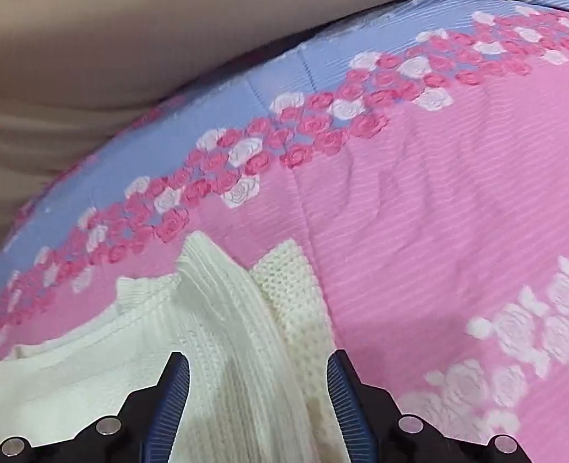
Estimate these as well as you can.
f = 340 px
- I'd like the distance from the camera to the spot at (87, 211). Report lengths in centimetres. Reply in plain English.
- The distance between the lens and the spot at (87, 211) is 38.8 centimetres.
- ok so the spot at (352, 5) and the spot at (290, 169), which one is further away from the camera in this shot
Reply in plain English.
- As for the spot at (352, 5) and the spot at (290, 169), the farther away is the spot at (352, 5).
- What's the camera's distance to the spot at (296, 127) in centimetres? Reply in plain English.
- From where the picture was taken, the spot at (296, 127) is about 30.3 centimetres away.
- Let me know the depth of the spot at (221, 106). Report lengths in centimetres. Reply in plain English.
- In this image, the depth of the spot at (221, 106) is roughly 38.8 centimetres.
- Can you measure the spot at (290, 169) to the spot at (352, 5) in centimetres? Reply in plain English.
- The estimated distance from the spot at (352, 5) to the spot at (290, 169) is 27.7 centimetres.
